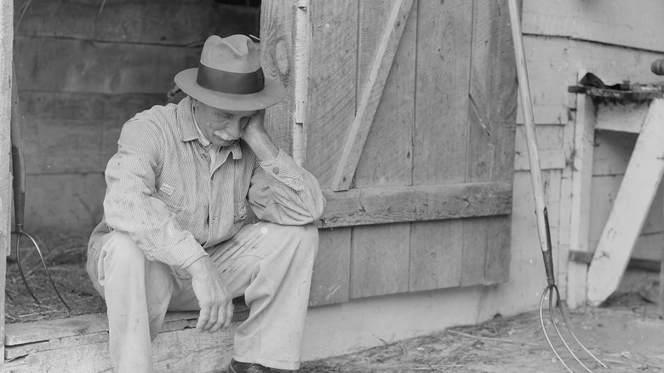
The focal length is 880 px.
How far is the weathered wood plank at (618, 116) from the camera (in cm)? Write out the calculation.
Endpoints: (596, 117), (645, 117)
Actual size ≈ 26.6 cm
Size in the image = 645 - 596 = 49 px
Depth = focal length * actual size / size in the image = 880 * 26.6 / 49 = 477.7 cm
